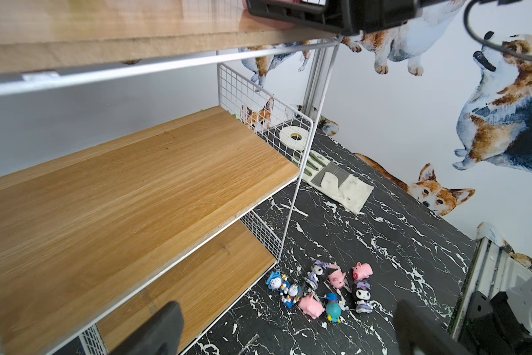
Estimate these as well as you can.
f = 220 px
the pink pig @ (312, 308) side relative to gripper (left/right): right
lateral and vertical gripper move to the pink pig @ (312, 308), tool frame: right: 4 centimetres and down: 28 centimetres
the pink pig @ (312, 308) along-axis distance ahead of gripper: 21 centimetres
